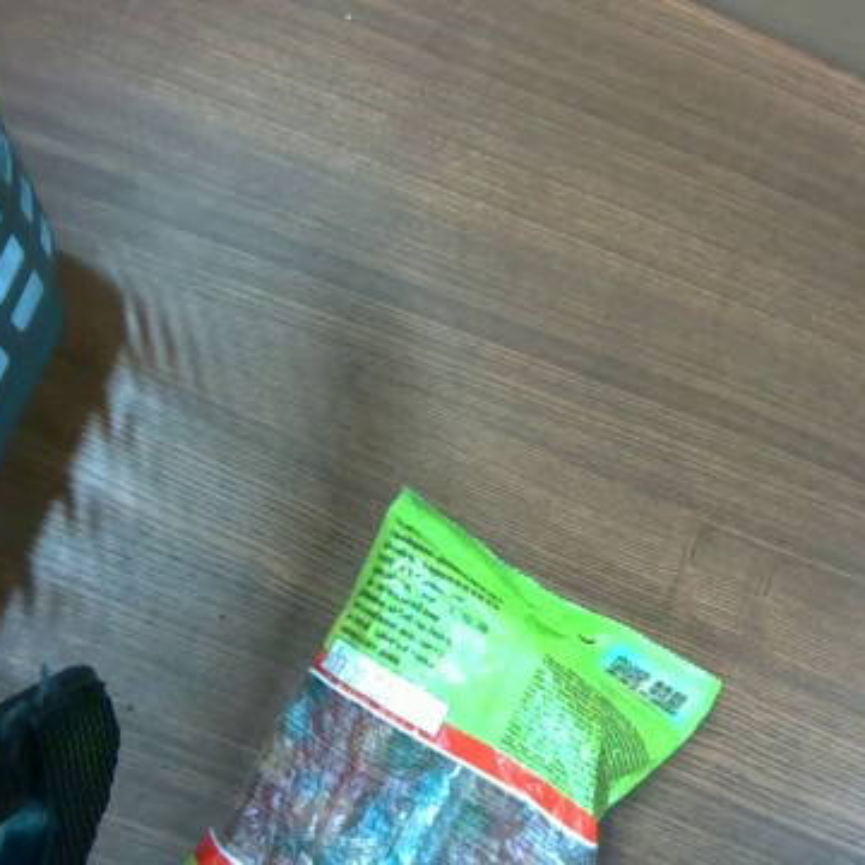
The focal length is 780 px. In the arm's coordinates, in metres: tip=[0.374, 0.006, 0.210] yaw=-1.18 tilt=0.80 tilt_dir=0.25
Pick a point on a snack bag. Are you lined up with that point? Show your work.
Snack bag: at (491, 710)
Spot straight below the gripper: (422, 706)
Gap right in the image ≈ 0.024 m
Gap up in the image ≈ -0.001 m
Image right, in the arm's axes = (cos(yaw), sin(yaw)) = (cos(-1.18), sin(-1.18)) = (0.381, -0.925)
Image up, in the arm's axes = (-sin(yaw), cos(yaw)) = (0.925, 0.381)
Move = gap right * image right + gap up * image up = 0.024 * (0.381, -0.925) + (-0.001) * (0.925, 0.381) = (0.008, -0.023) m
Goal = tip + move = (0.374, 0.006) + (0.008, -0.023) = (0.382, -0.017) m
Length of the move = sqrt(0.008^2 + (-0.023)^2) = 0.024 m
Lined up (within 0.02 m)? 0.024 >= 0.02, so no
